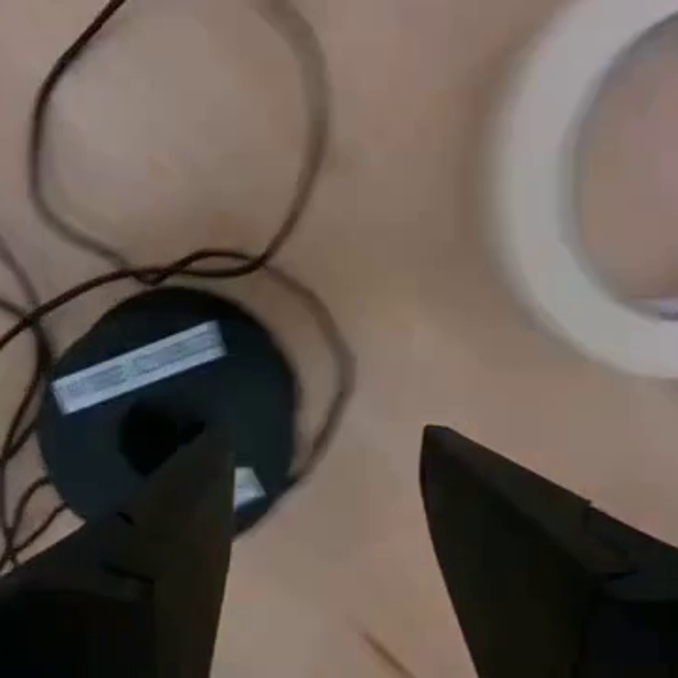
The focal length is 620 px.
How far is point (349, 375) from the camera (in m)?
0.182
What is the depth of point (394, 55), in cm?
15.9
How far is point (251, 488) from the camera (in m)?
0.153
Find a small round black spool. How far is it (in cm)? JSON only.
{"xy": [106, 443], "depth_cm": 15.1}
